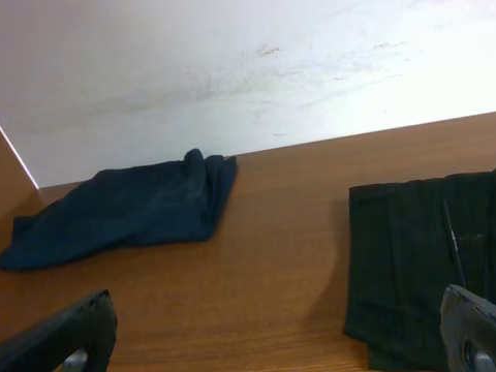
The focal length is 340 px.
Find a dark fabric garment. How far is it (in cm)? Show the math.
Location: (151, 205)
Opposite edges: (14, 226), (230, 189)
Size in pixels = √((230 − 14)² + (226 − 189)²) = 219 px
Actual size ≈ 31.8 cm
Distance = focal length × actual size / size in pixels = 340 × 31.8 / 219 = 49.4 cm
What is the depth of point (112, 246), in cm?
44.5
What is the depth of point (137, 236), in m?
0.439
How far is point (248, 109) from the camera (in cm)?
60.6
